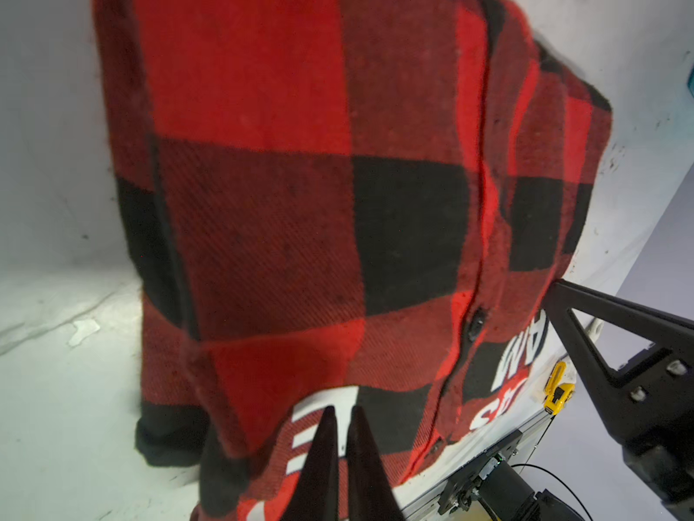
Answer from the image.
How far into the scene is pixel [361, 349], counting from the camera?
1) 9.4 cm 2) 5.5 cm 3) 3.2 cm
1

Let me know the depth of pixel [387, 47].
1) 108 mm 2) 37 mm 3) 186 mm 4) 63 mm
4

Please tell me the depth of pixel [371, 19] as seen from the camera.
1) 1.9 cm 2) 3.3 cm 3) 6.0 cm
3

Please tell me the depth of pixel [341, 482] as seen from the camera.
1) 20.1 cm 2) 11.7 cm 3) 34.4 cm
2

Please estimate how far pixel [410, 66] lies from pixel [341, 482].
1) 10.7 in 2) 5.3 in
2

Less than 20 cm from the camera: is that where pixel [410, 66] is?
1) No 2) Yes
2

